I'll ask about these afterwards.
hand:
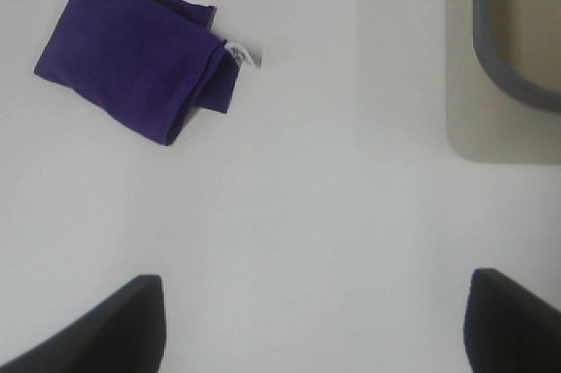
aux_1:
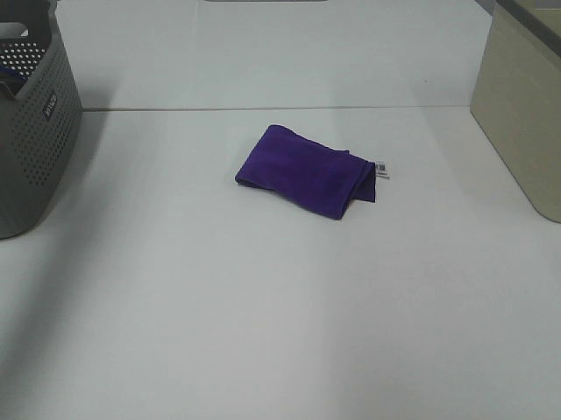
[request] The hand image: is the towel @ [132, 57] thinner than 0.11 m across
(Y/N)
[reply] N
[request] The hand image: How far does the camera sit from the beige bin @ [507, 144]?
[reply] 0.371 m, roughly.
